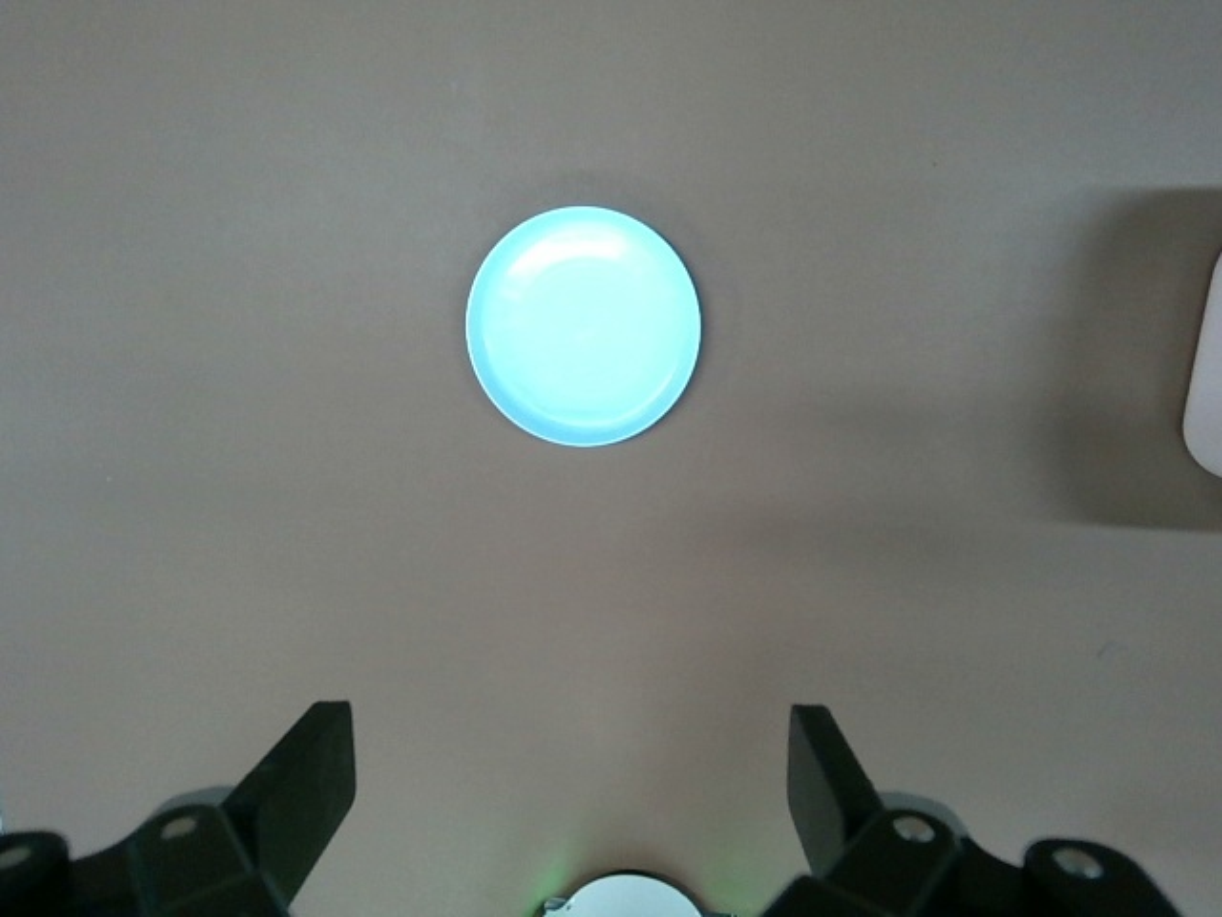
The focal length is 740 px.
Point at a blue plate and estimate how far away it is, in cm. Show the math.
Position in the image: (583, 310)
Endpoints: (583, 207), (583, 446)
Apparent size = 446 - 207 = 239 px
Physical size ≈ 18.4 cm
Distance from the camera = focal length · physical size / apparent size = 740 · 18.4 / 239 = 57.0 cm
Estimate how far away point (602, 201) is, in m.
0.571
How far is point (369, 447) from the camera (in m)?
0.631
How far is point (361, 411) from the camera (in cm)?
62.5
